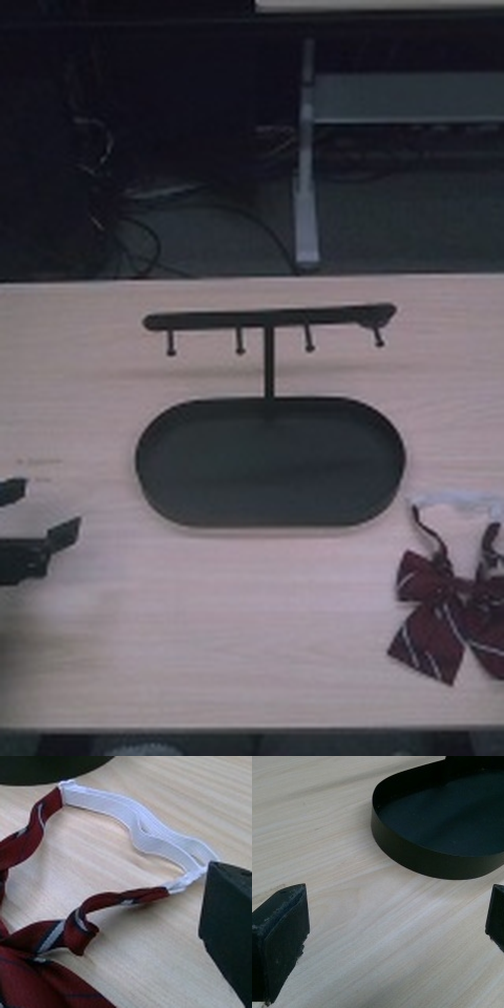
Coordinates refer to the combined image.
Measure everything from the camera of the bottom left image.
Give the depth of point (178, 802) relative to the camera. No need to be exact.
About 23 centimeters from the camera.
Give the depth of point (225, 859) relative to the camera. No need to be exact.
About 21 centimeters from the camera.
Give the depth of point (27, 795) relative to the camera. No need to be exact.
About 22 centimeters from the camera.
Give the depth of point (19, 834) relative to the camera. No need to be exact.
About 19 centimeters from the camera.
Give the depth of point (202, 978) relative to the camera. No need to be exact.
About 16 centimeters from the camera.
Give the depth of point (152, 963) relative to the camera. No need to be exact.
About 17 centimeters from the camera.
